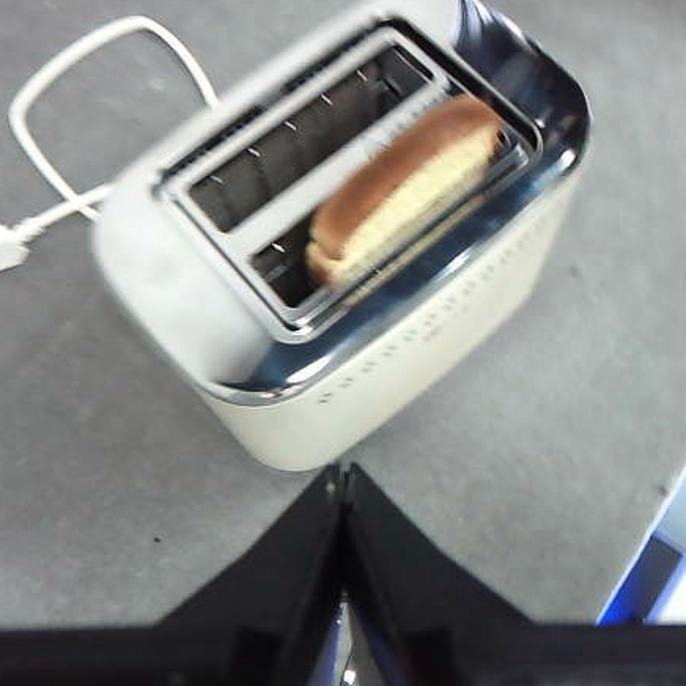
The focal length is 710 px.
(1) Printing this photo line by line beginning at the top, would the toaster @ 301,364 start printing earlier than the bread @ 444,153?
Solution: No
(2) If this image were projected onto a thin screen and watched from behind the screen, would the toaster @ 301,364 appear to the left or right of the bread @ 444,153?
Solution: Right
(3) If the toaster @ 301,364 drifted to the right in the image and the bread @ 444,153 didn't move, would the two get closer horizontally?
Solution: Yes
